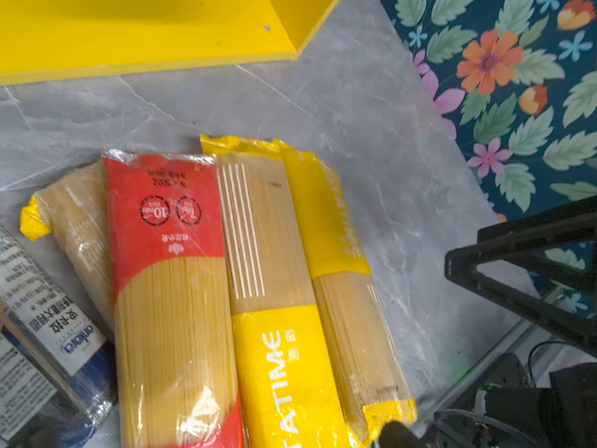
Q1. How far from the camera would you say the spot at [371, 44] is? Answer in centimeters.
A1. Around 61.2 cm.

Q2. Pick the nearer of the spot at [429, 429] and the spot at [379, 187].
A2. Pretty sure it's the spot at [429, 429].

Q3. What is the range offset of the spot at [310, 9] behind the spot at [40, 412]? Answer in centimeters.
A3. Just about 27.4 cm.

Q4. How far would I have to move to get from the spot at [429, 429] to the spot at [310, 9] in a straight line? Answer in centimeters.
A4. approx 46.6 cm

